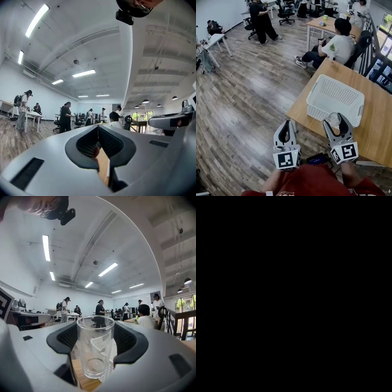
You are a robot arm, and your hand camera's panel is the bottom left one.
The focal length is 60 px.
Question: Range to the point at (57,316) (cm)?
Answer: 351

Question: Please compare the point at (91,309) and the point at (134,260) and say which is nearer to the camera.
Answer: point at (134,260)

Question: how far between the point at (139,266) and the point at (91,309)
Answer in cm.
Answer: 548

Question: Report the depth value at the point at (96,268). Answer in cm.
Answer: 361

